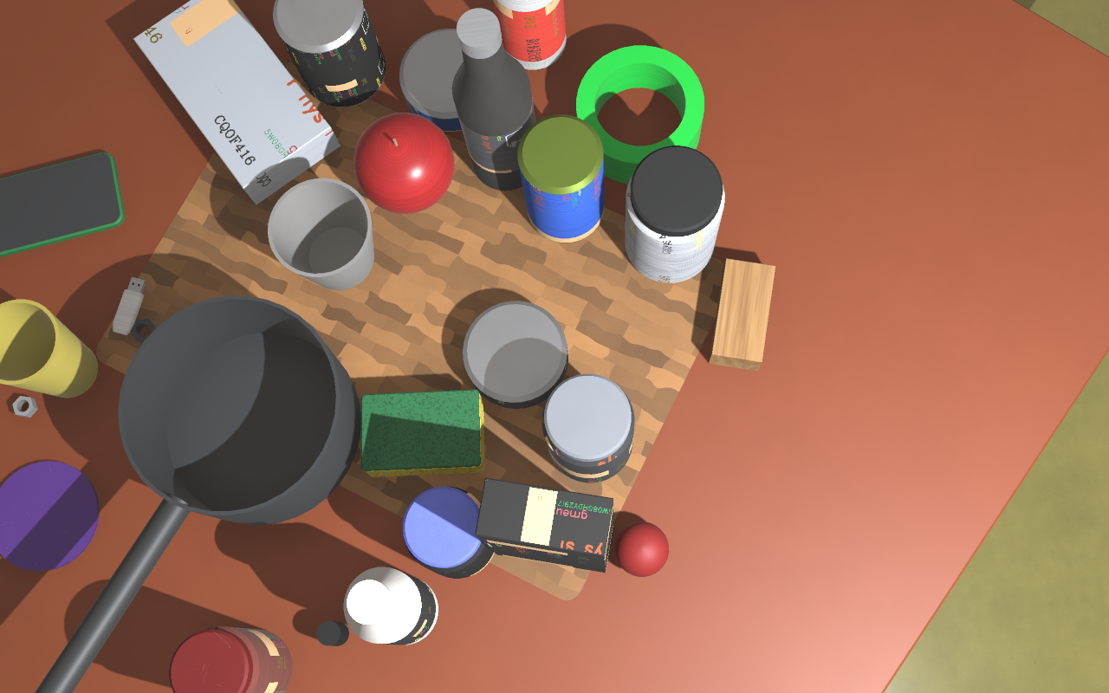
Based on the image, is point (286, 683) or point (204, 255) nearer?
point (286, 683)

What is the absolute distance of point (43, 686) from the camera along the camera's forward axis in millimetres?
866

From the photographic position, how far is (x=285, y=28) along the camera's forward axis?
39.19 inches

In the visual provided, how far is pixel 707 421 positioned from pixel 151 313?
0.481m

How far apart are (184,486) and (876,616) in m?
0.566

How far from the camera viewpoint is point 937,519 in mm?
985

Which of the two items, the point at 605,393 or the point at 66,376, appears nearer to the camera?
the point at 605,393

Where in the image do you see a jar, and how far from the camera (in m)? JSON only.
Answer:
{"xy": [673, 213], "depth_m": 0.924}

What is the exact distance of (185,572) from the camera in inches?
39.48

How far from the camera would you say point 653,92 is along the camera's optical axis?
108.7 centimetres

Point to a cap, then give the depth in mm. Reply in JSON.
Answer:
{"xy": [333, 633], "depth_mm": 954}

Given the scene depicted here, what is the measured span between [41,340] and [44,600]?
21.3cm

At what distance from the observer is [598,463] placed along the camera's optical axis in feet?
2.998

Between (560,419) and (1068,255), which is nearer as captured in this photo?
(560,419)

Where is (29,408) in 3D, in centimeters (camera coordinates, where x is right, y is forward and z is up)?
(-43.9, 103.4, -5.2)

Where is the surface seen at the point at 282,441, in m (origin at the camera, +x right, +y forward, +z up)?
(-0.224, 1.021, -0.078)

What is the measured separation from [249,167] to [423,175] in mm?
156

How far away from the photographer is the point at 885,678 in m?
0.958

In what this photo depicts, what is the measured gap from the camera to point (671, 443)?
39.77 inches
